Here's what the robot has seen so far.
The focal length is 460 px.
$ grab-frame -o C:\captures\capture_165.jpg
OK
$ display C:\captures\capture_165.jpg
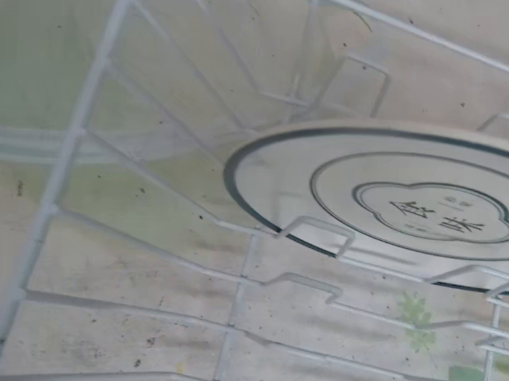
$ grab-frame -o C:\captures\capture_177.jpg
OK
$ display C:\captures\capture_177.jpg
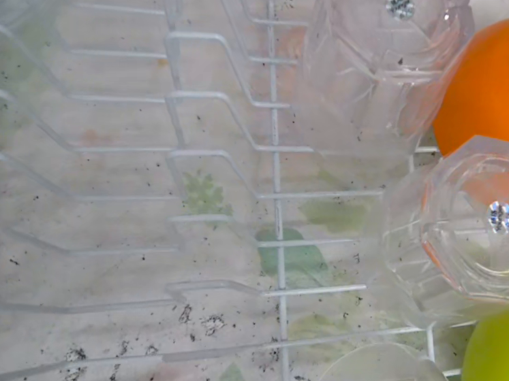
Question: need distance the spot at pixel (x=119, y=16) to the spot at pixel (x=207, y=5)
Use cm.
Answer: 5.1 cm

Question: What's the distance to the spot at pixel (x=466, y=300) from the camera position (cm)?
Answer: 17.0 cm

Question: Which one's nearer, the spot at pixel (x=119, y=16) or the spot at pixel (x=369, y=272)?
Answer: the spot at pixel (x=369, y=272)

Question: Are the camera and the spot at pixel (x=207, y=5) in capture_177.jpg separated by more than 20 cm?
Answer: yes

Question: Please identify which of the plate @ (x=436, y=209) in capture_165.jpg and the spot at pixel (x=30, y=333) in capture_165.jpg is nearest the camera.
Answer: the plate @ (x=436, y=209) in capture_165.jpg

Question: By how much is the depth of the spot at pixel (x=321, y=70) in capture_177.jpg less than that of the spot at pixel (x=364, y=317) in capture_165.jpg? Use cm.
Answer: 5.3 cm

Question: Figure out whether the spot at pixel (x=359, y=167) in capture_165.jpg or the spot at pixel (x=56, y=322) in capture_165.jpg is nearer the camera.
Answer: the spot at pixel (x=359, y=167) in capture_165.jpg

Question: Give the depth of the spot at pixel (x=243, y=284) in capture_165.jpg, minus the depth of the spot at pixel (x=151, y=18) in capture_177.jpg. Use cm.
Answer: -4.7 cm

